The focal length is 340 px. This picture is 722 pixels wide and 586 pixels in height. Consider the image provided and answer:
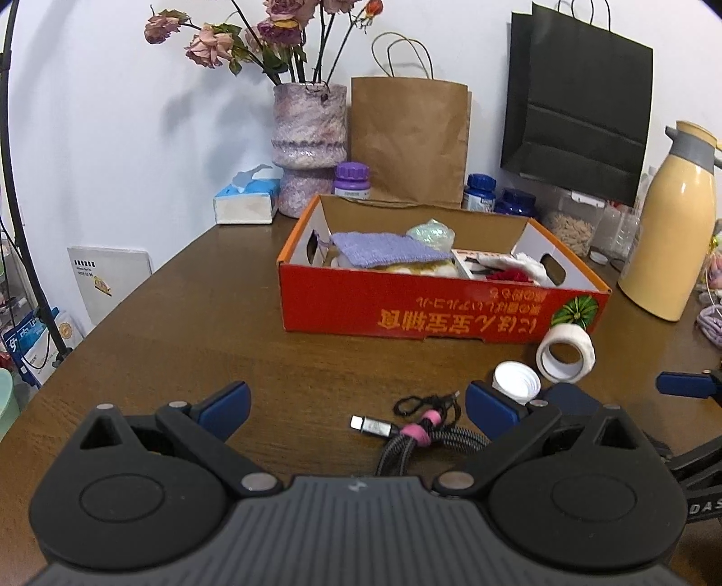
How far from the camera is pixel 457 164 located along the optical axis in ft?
1.744

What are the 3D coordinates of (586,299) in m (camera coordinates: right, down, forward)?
(0.222, -0.001, 0.275)

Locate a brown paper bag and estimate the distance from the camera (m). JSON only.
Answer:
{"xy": [409, 140], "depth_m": 0.518}

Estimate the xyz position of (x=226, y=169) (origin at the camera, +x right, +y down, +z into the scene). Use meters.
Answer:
(-0.290, -0.288, 0.659)

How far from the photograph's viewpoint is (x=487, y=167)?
0.590 metres

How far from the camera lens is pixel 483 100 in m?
0.521

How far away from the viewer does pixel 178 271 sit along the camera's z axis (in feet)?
1.310

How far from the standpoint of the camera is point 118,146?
637 millimetres

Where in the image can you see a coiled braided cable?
(420, 433)

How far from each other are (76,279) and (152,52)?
814 millimetres

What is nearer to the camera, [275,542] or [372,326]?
[275,542]

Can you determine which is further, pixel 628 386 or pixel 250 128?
pixel 250 128

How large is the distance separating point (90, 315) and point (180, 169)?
0.758m

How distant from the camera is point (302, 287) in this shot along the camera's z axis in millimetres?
280

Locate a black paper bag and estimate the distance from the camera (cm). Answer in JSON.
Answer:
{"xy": [576, 104], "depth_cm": 40.1}

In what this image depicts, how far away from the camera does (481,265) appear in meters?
0.400

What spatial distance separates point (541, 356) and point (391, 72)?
53.9 cm

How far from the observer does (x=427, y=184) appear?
0.545 meters

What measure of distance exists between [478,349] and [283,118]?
45.2 cm
